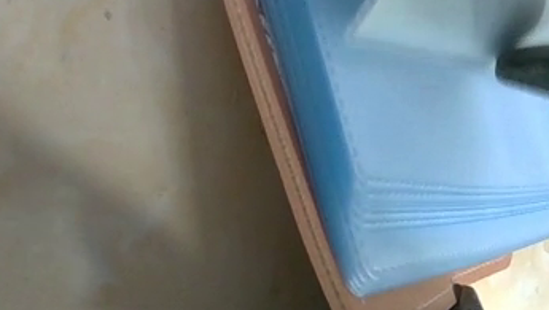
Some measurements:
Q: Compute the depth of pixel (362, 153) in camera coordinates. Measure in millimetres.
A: 95
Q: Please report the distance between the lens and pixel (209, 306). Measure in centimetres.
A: 11.1
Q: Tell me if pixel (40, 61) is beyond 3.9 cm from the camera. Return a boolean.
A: true
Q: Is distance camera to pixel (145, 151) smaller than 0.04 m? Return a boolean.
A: false
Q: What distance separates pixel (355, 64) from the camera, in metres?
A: 0.099
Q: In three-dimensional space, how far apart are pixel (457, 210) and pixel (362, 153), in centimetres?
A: 2.7
